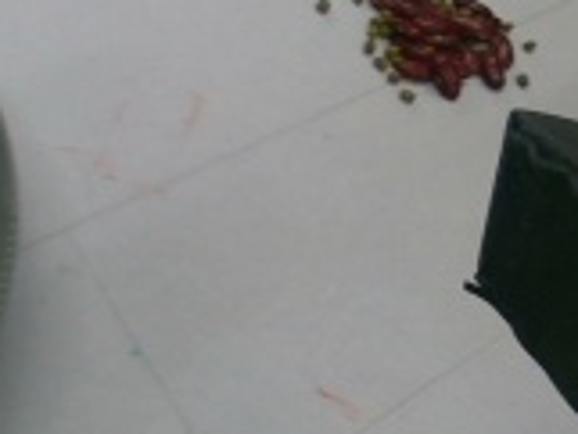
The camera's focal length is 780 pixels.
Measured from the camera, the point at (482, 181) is 11 in away.
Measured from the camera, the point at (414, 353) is 9 in away.
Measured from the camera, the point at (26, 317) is 8 in away.
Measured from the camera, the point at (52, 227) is 9 in away.
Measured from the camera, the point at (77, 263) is 9 in away.
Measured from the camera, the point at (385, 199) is 10 in away.
